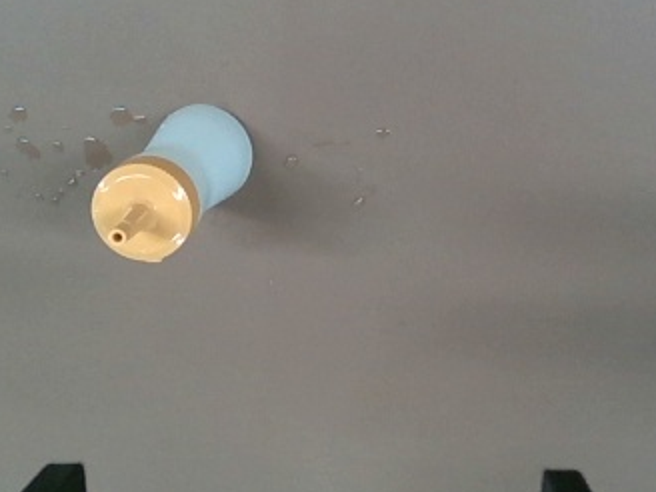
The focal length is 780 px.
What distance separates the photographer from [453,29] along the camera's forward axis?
0.526 m

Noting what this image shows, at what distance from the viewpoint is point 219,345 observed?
608 millimetres

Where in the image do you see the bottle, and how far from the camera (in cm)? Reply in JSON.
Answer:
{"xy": [173, 185], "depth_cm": 40.5}

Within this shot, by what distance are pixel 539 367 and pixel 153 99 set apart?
35.4 cm

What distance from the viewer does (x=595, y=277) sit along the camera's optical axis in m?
0.578

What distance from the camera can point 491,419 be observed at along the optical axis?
0.618 m

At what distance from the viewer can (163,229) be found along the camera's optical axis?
0.410 meters

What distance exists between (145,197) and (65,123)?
7.53 inches

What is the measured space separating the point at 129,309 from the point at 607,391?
14.87 inches

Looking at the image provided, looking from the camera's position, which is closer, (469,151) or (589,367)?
(469,151)

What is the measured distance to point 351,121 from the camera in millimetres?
550

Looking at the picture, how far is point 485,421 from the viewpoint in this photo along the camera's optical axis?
0.619m

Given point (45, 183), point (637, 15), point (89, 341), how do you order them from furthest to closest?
point (89, 341), point (45, 183), point (637, 15)

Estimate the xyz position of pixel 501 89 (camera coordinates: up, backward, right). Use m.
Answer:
(0.111, -0.537, 0.123)

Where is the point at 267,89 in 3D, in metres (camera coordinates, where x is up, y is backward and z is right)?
(0.111, -0.545, -0.043)

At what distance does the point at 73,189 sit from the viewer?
1.885 ft

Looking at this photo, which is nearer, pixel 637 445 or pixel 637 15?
pixel 637 15

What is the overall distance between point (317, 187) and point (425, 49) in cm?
12.5
